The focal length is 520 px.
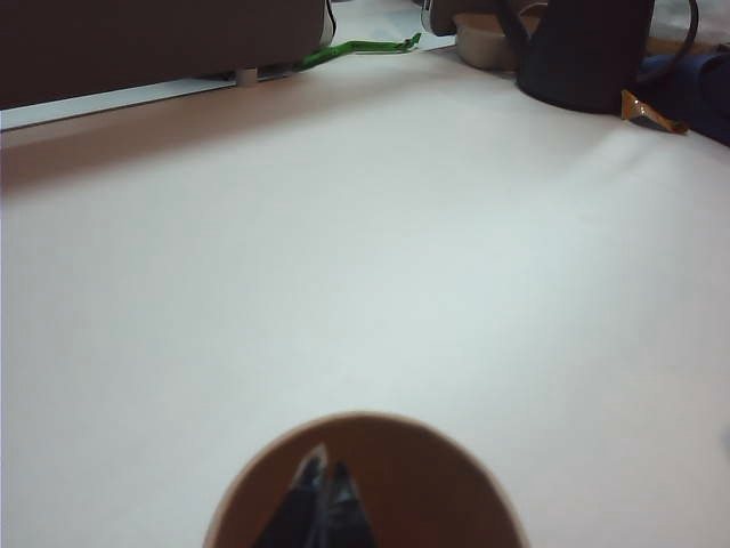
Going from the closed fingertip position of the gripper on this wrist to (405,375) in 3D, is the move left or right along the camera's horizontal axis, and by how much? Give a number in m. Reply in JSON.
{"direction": "right", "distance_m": 0.026}

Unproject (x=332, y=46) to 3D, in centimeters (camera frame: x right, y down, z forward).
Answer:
(-5.9, -32.0, 72.6)

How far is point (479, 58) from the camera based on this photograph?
2.400 ft

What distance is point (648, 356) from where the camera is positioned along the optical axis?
12.39 inches

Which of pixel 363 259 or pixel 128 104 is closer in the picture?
pixel 363 259

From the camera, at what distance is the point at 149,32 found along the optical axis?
1.518 ft

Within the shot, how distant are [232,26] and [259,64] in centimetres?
5.3

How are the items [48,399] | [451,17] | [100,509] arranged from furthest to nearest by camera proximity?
[451,17] → [48,399] → [100,509]

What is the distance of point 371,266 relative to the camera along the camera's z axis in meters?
0.35

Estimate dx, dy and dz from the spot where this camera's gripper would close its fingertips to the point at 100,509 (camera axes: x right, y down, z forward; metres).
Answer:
(-0.100, 0.055, 0.112)

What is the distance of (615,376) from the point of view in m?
0.30

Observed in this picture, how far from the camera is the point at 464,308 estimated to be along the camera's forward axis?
1.078ft

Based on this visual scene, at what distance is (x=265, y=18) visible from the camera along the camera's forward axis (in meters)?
0.54

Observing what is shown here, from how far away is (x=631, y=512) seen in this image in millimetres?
234

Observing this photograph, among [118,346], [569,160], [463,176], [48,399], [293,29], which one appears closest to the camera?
[48,399]

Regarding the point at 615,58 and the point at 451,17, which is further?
the point at 451,17

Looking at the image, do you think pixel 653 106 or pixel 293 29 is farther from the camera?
pixel 653 106

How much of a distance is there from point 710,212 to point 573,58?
0.26 meters

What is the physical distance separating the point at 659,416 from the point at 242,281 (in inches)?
9.85

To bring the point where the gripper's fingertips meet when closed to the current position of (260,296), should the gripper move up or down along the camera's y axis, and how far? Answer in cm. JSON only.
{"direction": "up", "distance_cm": 2.5}

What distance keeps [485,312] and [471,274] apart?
38 millimetres

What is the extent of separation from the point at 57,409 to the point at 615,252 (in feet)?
1.24

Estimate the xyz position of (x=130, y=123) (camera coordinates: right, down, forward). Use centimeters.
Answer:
(-22.1, -13.7, 47.2)

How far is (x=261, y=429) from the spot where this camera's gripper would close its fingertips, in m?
0.16

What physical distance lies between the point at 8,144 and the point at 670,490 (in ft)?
1.68

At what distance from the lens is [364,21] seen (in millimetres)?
861

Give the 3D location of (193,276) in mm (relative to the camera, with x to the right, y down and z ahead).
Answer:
(-112, 1, 321)
